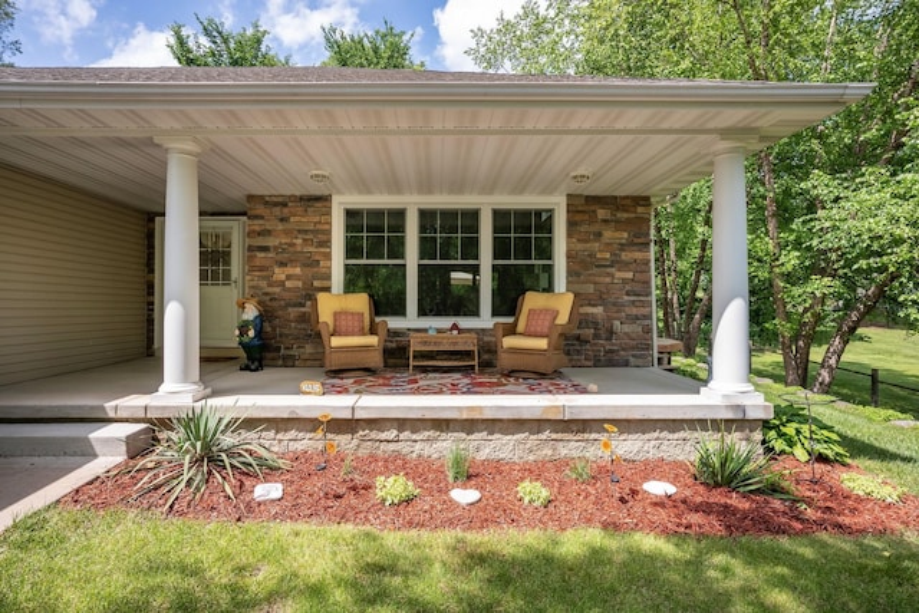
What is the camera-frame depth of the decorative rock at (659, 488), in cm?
304.3
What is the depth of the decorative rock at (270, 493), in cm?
285.5
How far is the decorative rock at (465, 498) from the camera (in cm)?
287.3
